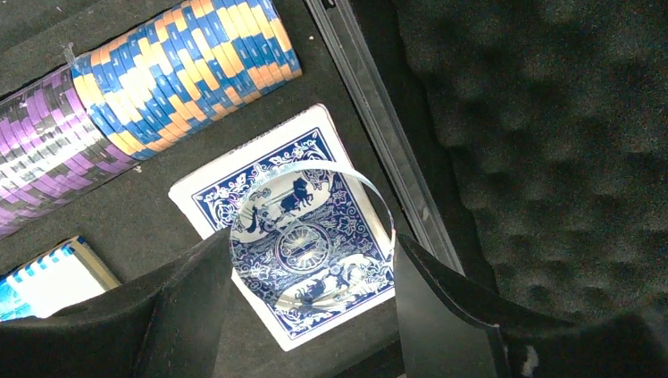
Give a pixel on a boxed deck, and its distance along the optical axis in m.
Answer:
(22, 287), 0.140 m

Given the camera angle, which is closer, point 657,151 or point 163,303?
point 163,303

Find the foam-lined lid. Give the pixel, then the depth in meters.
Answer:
(567, 113), 0.134 meters

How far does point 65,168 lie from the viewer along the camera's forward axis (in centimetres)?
12.4

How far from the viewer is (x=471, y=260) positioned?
0.609 feet

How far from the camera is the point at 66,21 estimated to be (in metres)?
0.12

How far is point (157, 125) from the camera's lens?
127 millimetres

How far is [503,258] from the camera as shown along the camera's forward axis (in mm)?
184

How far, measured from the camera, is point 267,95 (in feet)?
0.47

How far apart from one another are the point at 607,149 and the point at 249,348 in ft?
0.54

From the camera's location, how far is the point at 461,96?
0.15m

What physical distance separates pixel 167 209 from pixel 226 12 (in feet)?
0.25

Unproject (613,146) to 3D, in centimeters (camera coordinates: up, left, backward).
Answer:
(1.5, -9.5, -13.3)

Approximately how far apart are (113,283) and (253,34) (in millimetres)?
111

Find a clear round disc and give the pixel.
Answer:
(304, 193)

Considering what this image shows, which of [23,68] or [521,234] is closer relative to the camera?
[23,68]

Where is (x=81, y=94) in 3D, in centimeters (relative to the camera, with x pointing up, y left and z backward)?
(2.9, 7.8, -11.8)

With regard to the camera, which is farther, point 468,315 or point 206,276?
point 206,276

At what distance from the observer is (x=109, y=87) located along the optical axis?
119 millimetres

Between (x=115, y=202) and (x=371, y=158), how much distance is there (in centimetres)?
10.1

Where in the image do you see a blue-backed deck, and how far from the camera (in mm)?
(295, 144), 146 mm
